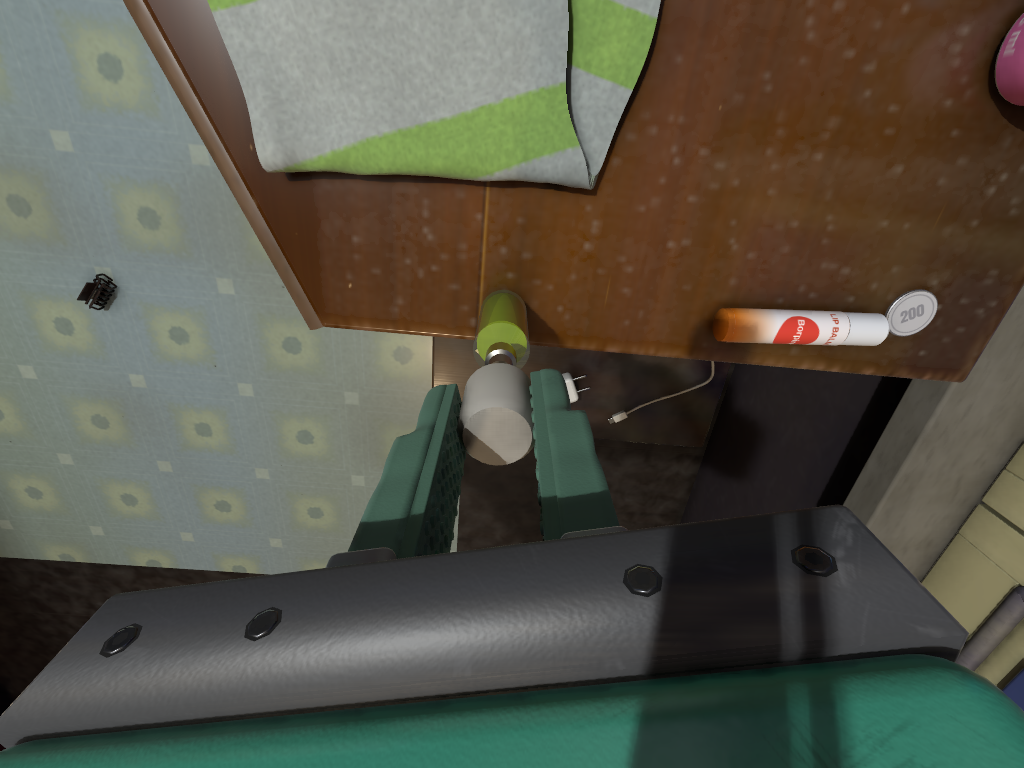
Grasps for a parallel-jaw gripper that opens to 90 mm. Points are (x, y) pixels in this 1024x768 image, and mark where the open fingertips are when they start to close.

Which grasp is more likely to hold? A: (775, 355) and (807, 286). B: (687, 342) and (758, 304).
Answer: A

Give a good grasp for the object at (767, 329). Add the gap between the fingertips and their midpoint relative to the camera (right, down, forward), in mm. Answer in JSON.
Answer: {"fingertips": [[782, 356], [804, 286]], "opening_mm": 40, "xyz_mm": [153, -33, 243]}

